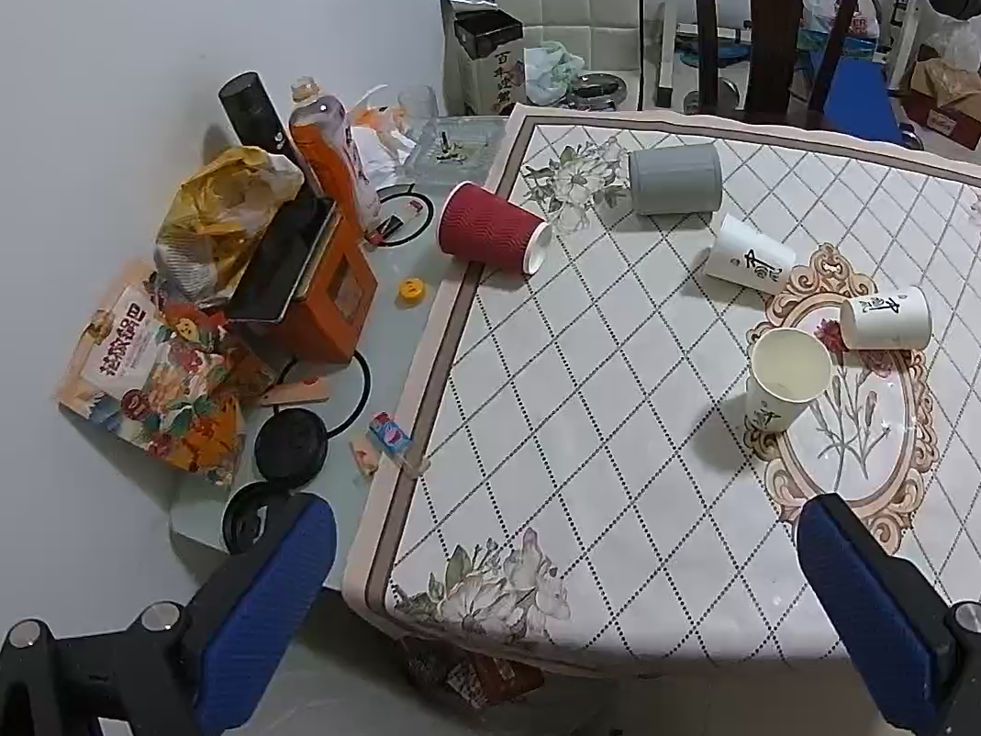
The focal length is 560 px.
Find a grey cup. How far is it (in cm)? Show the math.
Pixel: (674, 180)
Edge pixels: (629, 180), (721, 177)
Size in the image = sqrt((721 - 629)**2 + (180 - 177)**2) = 92 px
Real size ~ 10.8 cm
Distance from the camera = focal length * real size / size in the image = 560 * 10.8 / 92 = 65.7 cm
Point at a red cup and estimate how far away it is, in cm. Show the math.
Pixel: (479, 225)
Edge pixels: (479, 260), (508, 202)
Size in the image = sqrt((508 - 479)**2 + (260 - 202)**2) = 65 px
Real size ~ 7.2 cm
Distance from the camera = focal length * real size / size in the image = 560 * 7.2 / 65 = 62.0 cm
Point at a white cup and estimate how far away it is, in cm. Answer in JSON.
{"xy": [750, 259], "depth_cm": 56.7}
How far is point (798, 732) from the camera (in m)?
0.866
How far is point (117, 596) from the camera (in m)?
0.419
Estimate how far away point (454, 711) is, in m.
0.595
